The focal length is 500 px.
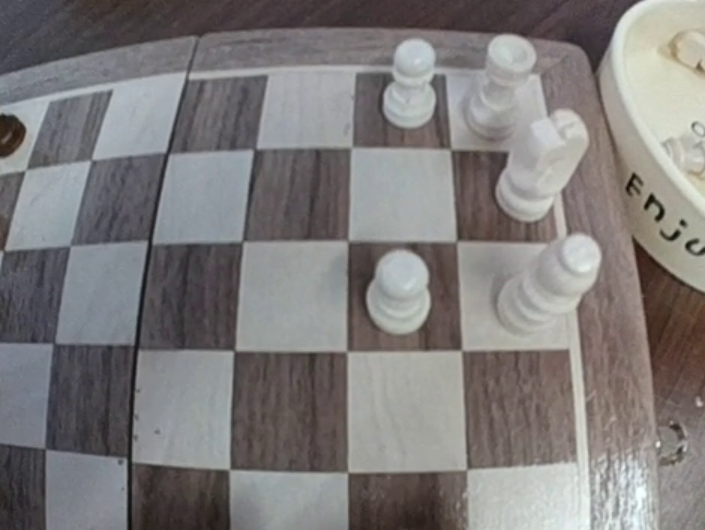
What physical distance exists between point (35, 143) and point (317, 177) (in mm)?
110

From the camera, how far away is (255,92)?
15.9 cm

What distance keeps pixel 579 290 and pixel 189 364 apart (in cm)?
9.8

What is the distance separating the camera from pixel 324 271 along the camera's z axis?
0.446 ft

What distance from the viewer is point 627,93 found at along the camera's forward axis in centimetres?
13.9

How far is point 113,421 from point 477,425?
97 millimetres

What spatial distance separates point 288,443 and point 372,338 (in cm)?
3.4

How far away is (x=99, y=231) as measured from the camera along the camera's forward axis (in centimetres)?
14.4

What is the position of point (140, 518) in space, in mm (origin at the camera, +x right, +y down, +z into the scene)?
(-58, 65, 114)

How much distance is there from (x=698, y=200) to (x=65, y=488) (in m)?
0.201

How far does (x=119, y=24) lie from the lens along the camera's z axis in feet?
0.706

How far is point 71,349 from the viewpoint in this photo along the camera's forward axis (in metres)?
0.131

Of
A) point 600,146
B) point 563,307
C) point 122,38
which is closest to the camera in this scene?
point 563,307

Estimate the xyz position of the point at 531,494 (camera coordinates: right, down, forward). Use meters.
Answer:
(0.044, 0.058, 0.112)

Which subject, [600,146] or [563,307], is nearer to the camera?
[563,307]

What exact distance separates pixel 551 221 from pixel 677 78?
11.2cm

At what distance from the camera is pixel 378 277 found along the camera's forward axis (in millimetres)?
108

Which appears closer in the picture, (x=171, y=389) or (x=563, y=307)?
(x=563, y=307)

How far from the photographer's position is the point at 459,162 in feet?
0.481

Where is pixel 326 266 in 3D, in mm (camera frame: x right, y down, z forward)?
(-7, 0, 136)

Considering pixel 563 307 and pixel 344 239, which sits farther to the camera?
pixel 344 239

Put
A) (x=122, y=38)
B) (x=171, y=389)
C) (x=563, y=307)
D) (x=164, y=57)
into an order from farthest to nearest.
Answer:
(x=122, y=38)
(x=164, y=57)
(x=171, y=389)
(x=563, y=307)

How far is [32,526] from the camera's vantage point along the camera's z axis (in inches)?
4.45
